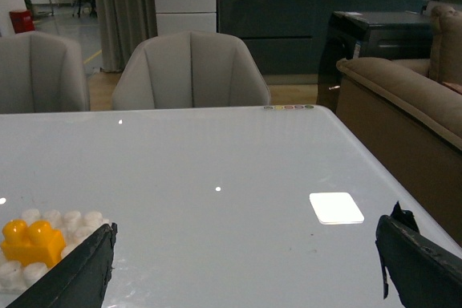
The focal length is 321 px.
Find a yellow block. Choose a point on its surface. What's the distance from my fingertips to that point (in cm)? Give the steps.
Where the fingertips would meet: pixel (230, 226), depth ≈ 10.0 cm
Yellow block: pixel (29, 240), depth ≈ 38.4 cm
Ahead = object depth − fingertip depth = 38.4 − 10.0 = 28.4 cm
Right of the fingertips ≈ -22.2 cm
Down from the fingertips ≈ 8.2 cm
Distance = √(ahead² + right² + down²) = √(28.4² + (-22.2)² + 8.2²) = 37.0 cm
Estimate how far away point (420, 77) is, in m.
1.260
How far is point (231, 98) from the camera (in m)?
1.013
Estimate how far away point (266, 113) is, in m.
0.867
